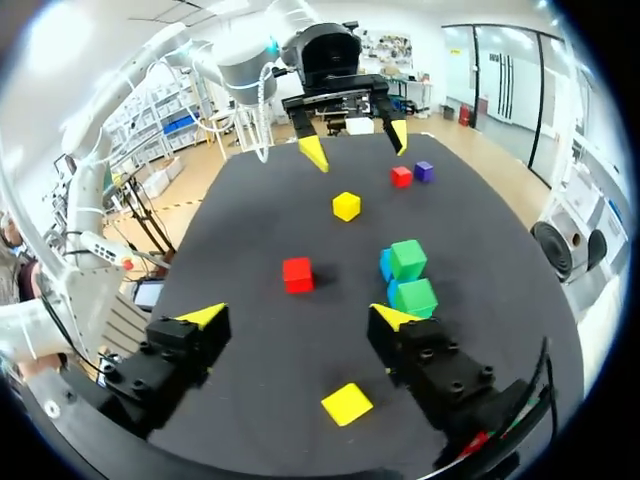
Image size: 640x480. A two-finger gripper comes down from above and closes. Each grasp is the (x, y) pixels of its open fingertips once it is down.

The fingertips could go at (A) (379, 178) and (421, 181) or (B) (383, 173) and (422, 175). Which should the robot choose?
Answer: A

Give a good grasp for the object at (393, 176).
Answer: [[385, 177], [416, 182]]

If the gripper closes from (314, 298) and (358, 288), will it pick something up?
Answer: No

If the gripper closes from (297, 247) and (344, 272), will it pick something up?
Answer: No

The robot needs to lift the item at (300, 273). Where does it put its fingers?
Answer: [[279, 282], [321, 276]]

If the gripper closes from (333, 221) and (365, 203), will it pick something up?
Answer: Yes

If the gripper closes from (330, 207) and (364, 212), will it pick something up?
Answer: Yes

